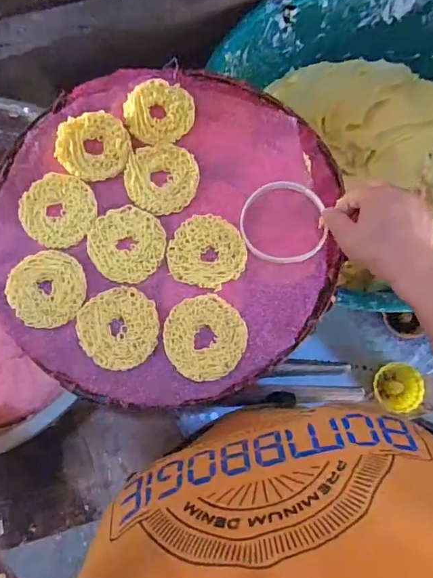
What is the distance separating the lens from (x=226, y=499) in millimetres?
286

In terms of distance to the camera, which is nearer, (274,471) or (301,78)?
(274,471)

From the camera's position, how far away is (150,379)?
0.439 metres

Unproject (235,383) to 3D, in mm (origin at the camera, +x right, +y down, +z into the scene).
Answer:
(18, 91, 434)

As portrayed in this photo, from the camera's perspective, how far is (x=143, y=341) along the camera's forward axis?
17.49 inches

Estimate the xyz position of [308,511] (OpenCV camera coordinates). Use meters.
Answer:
(0.054, 0.131, 0.266)

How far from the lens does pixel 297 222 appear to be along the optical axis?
0.480 metres

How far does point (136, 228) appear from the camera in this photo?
0.471 m

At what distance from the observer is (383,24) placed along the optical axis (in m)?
0.636

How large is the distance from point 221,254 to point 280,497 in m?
0.247

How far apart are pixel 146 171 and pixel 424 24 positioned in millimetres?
437

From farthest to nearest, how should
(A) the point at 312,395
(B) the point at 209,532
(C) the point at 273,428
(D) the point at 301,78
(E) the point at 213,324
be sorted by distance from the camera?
(D) the point at 301,78
(A) the point at 312,395
(E) the point at 213,324
(C) the point at 273,428
(B) the point at 209,532

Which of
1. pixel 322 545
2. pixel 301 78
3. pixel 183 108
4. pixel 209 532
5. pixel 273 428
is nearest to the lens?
pixel 322 545

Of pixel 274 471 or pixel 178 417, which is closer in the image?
pixel 274 471

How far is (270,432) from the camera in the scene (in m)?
0.344

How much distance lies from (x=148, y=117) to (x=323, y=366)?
0.372 meters

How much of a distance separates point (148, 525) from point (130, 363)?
181mm

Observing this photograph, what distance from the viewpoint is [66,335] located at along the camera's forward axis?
45.3 centimetres

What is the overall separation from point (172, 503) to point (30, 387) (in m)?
0.309

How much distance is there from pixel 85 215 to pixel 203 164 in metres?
0.139

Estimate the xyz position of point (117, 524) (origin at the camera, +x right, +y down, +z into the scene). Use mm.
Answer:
(-68, 161, 305)

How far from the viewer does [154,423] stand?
1.943 ft

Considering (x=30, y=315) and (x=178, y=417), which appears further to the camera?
(x=178, y=417)
